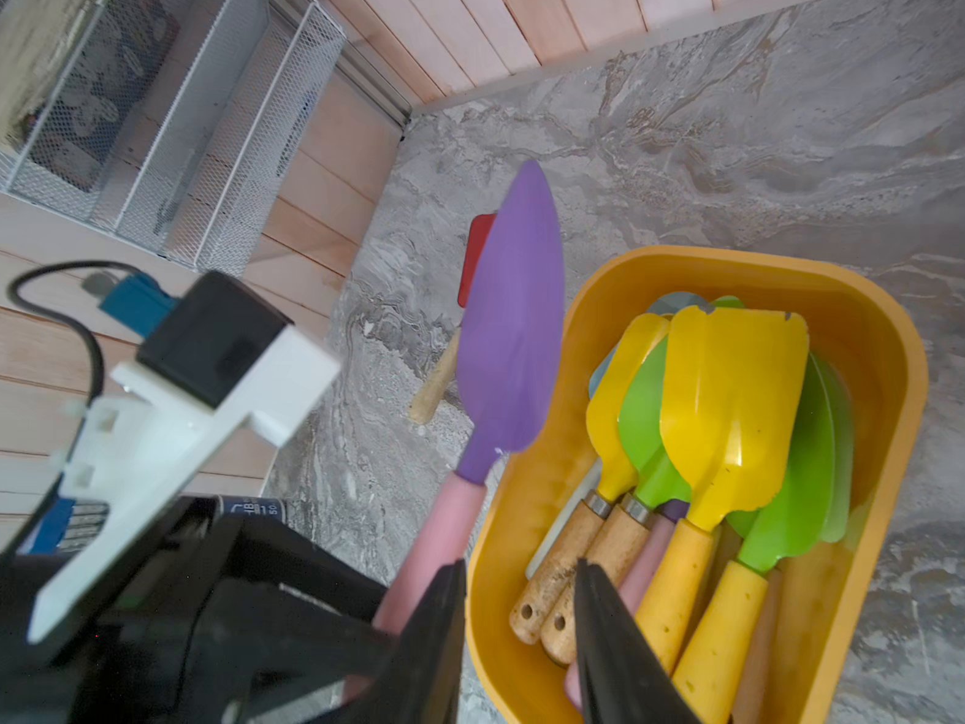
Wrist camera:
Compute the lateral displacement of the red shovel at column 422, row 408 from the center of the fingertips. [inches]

3.5 in to the left

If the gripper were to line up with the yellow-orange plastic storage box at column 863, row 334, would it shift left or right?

right

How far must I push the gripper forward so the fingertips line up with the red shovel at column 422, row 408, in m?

0.232 m

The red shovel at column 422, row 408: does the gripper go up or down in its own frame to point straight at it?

down

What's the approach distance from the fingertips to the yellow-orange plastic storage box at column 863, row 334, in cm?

11.0 cm

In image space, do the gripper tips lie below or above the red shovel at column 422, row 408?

below

